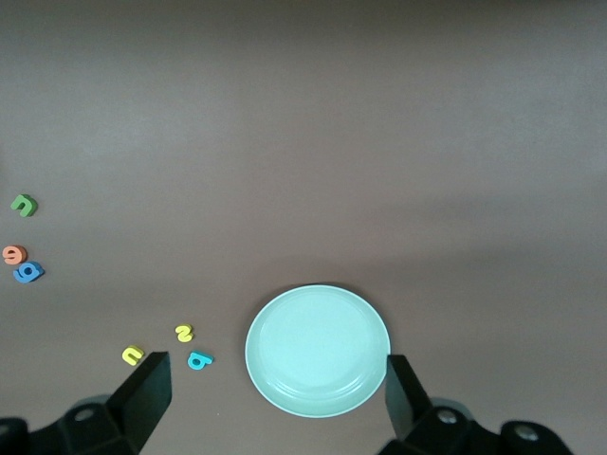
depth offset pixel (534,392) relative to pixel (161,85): 79 mm.
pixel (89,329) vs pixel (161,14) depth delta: 76 mm.
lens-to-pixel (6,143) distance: 471 mm.
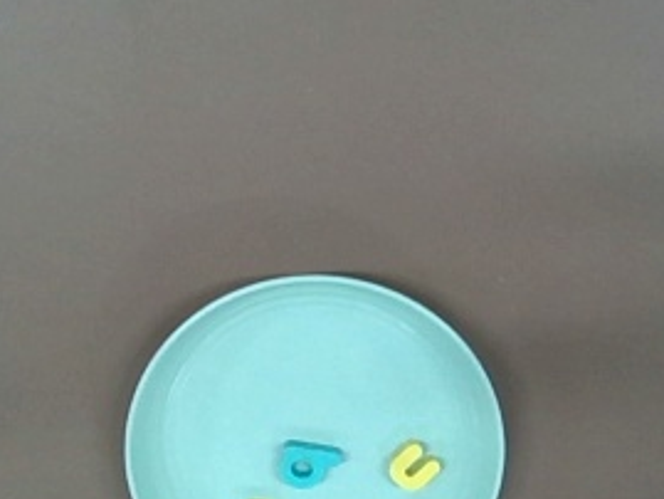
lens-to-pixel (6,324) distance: 502 mm.
